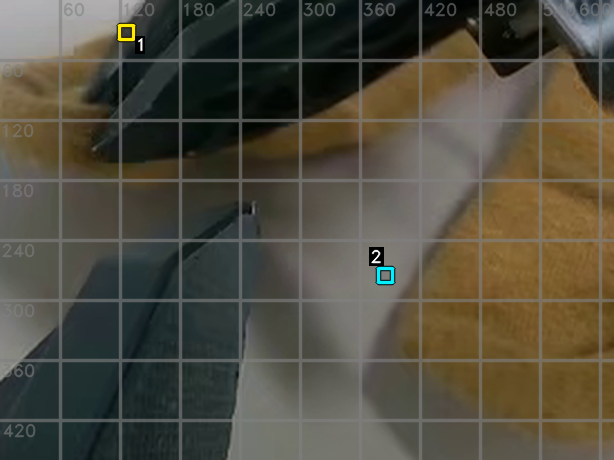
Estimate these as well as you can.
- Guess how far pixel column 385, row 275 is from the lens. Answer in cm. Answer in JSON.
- {"answer_cm": 18.7}
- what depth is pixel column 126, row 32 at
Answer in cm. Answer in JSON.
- {"answer_cm": 17.7}
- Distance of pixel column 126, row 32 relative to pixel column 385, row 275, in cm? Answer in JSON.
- {"answer_cm": 7.2}
